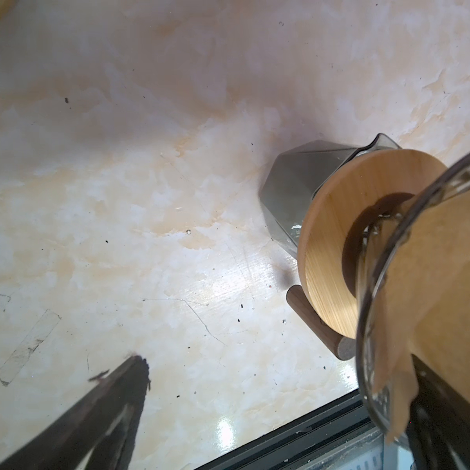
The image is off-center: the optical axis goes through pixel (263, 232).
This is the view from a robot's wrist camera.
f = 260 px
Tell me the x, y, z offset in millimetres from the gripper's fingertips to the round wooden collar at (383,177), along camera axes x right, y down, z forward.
[57, -72, 35]
